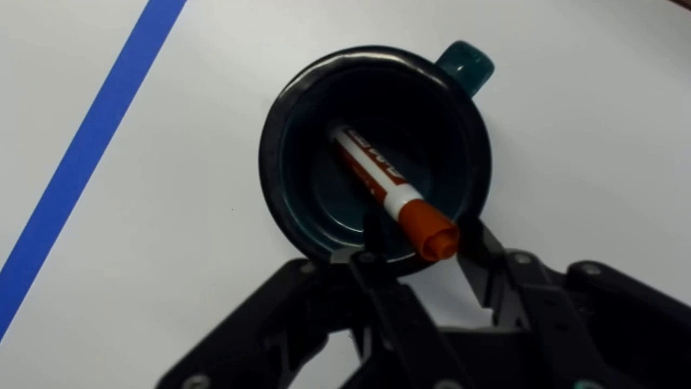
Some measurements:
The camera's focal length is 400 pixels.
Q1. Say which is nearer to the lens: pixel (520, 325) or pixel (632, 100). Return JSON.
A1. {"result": "pixel (520, 325)"}

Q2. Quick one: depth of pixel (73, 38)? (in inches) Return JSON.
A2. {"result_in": 10.8}

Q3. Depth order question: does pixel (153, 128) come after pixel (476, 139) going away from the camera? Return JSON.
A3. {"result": true}

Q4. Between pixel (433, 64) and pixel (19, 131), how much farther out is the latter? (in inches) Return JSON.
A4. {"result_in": 3.9}

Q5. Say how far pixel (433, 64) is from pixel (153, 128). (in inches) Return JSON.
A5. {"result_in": 7.7}

